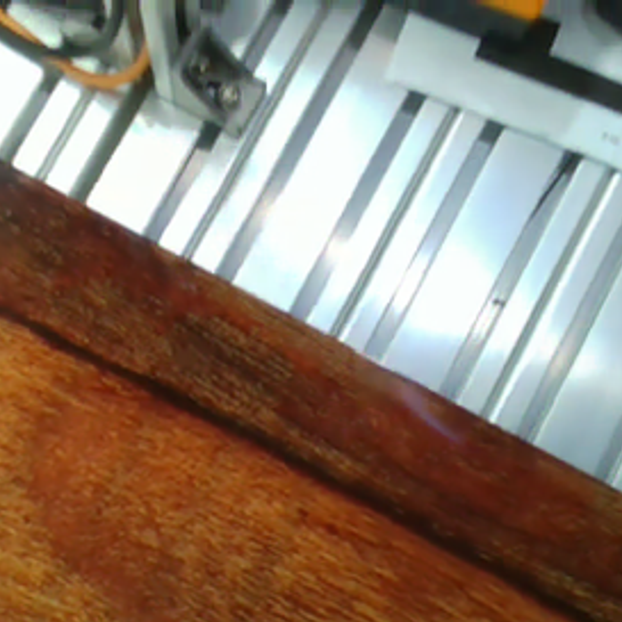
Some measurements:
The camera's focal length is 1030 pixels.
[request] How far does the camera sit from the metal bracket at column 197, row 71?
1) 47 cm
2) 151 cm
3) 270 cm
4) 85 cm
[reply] 1) 47 cm
